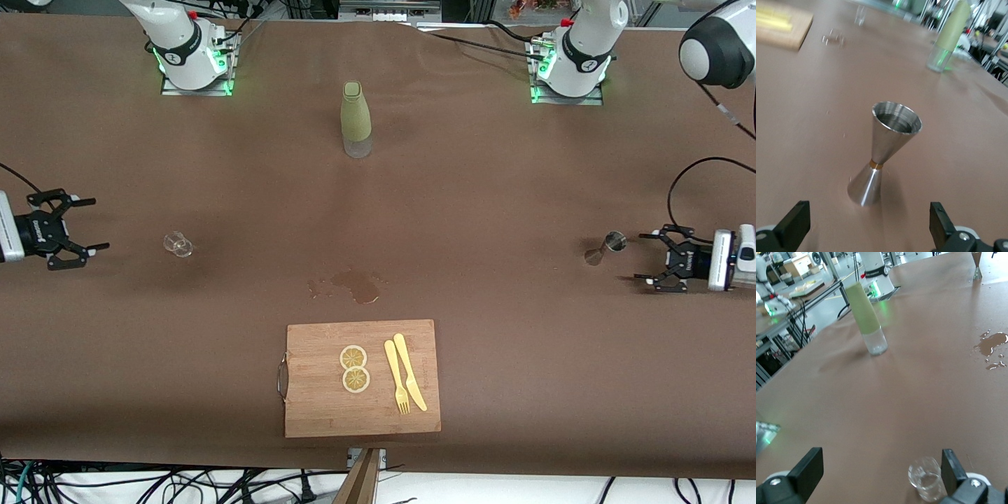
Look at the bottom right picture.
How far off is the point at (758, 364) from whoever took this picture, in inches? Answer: about 58.7 inches
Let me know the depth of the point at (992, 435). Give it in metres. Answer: about 0.362 metres
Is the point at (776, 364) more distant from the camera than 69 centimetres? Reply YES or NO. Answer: YES
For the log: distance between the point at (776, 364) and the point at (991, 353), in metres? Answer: about 1.535 metres
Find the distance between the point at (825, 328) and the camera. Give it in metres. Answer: about 1.076 metres
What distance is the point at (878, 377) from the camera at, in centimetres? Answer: about 61.3 centimetres
